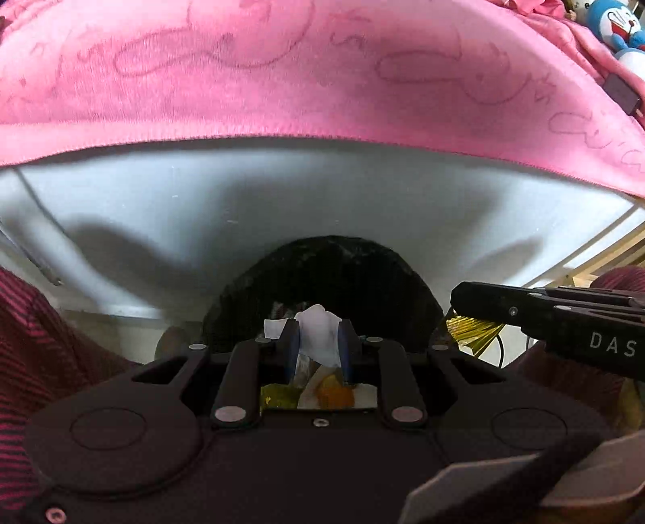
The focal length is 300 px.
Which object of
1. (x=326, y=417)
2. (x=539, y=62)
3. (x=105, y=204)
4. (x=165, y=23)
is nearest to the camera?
(x=326, y=417)

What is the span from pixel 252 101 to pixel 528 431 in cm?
17.5

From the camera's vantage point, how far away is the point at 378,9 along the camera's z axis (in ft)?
0.358

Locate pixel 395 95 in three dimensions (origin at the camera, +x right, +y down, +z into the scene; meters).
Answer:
(0.041, -0.088, 0.147)

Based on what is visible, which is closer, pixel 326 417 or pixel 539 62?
pixel 326 417

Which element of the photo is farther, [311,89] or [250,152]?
[250,152]

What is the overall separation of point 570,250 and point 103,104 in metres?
0.704

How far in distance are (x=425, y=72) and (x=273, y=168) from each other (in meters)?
0.158

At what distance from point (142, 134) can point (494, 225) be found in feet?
1.314

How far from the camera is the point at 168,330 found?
0.522 meters

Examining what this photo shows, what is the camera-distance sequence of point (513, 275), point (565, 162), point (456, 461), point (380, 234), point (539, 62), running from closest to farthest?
point (456, 461), point (539, 62), point (565, 162), point (380, 234), point (513, 275)

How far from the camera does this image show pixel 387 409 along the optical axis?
2.46 inches

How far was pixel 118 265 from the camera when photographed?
0.384m

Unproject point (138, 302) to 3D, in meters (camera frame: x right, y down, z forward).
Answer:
(-0.353, 0.092, 0.504)

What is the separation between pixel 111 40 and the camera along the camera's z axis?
3.71 inches

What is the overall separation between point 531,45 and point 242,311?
1.174ft

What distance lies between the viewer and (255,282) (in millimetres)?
327

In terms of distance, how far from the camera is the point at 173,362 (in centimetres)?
8.7

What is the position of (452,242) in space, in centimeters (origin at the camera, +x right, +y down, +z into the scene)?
(18.2, -1.6, 38.9)

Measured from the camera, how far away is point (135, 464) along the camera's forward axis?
0.120 ft

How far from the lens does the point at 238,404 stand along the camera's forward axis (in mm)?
64

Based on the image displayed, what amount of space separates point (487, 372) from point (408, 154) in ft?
0.707

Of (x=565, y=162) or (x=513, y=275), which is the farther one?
(x=513, y=275)
